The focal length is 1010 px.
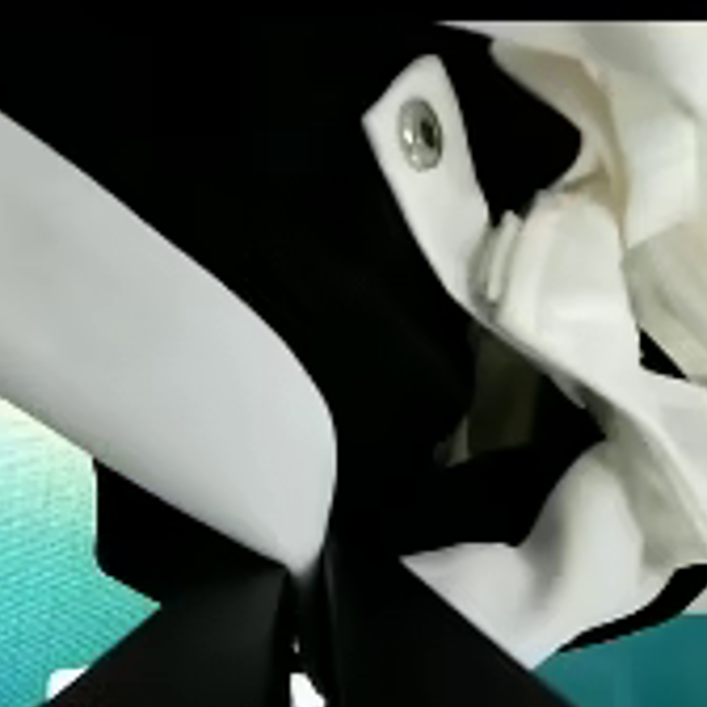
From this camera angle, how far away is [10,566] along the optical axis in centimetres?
22.6

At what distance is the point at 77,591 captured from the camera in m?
0.233

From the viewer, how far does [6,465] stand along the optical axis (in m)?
0.221

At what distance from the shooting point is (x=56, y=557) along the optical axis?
229mm

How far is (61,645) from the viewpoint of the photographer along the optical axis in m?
0.235

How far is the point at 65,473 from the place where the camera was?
0.740 feet

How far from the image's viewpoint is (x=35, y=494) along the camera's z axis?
224mm

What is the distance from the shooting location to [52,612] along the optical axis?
0.232 meters
